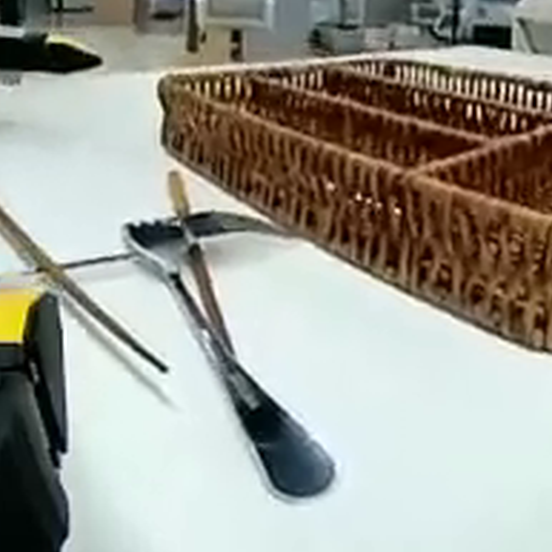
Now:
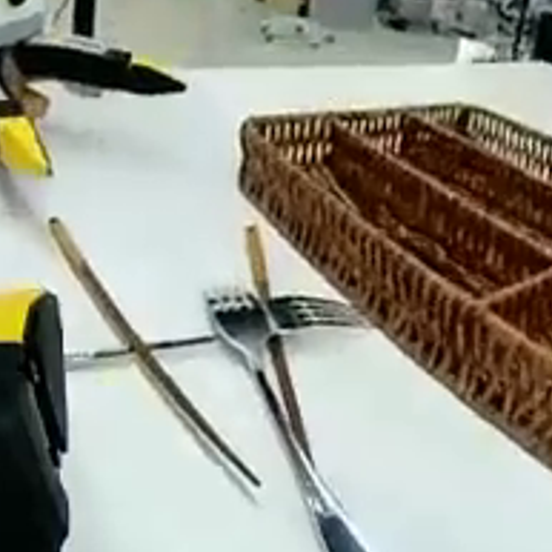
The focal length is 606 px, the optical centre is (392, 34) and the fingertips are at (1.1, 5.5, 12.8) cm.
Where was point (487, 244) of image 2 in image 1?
[418, 150]
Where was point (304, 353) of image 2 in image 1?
[227, 264]
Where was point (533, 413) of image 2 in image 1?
[485, 281]
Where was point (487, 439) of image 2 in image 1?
[438, 325]
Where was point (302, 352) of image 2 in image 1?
[224, 263]
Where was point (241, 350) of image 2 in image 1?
[157, 260]
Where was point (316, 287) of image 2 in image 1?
[239, 211]
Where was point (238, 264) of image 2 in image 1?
[161, 205]
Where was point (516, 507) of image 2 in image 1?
[476, 388]
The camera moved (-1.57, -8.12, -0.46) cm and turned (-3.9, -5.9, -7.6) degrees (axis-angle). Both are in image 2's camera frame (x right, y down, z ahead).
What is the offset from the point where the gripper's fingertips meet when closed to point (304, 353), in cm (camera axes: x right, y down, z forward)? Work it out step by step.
Same point in image 1: (227, 264)
Lens distortion: too large to triangulate
Estimated depth ≈ 27.3 cm
Right of the camera ≈ -4.4 cm
Down from the camera ≈ 16.1 cm
From the fingertips = (right, down, depth) - fingertips = (-4.4, 16.1, 27.3) - (1.1, 5.5, 12.8) = (-5.5, 10.6, 14.5) cm
Between the fingers? no
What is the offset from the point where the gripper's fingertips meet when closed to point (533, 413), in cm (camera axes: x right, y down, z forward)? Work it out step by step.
Same point in image 1: (485, 281)
Lens distortion: too large to triangulate
Estimated depth ≈ 21.9 cm
Right of the camera ≈ 6.1 cm
Down from the camera ≈ 16.4 cm
From the fingertips = (right, down, depth) - fingertips = (6.1, 16.4, 21.9) - (1.1, 5.5, 12.8) = (5.0, 10.9, 9.1) cm
Between the fingers? no
